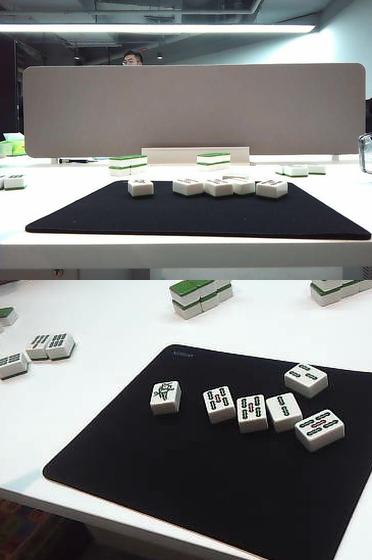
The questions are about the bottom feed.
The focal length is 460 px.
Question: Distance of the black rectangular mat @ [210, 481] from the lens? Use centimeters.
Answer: 49.6 centimeters

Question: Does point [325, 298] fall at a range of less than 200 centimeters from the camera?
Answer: yes

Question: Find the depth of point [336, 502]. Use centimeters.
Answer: 43.3 centimeters

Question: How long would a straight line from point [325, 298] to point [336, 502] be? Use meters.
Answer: 0.392 meters

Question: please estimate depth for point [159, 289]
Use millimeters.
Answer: 905 millimeters

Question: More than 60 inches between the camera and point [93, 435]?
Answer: no

